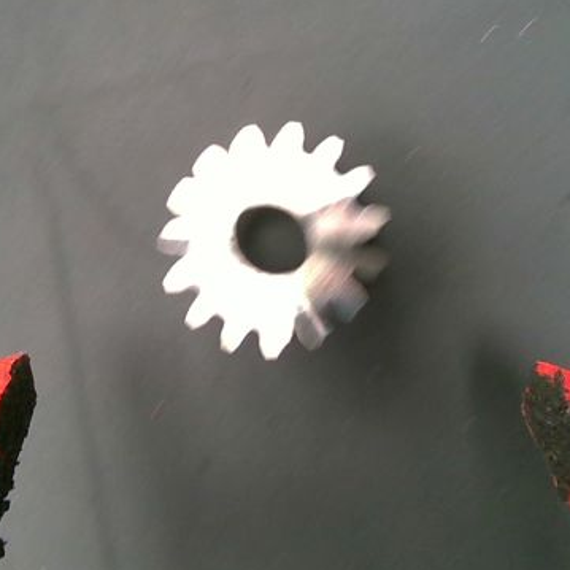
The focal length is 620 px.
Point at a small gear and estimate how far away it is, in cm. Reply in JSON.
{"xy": [243, 178], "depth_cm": 12.1}
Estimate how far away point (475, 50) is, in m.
0.139
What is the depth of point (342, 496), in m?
0.142
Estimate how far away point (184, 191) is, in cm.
12.4
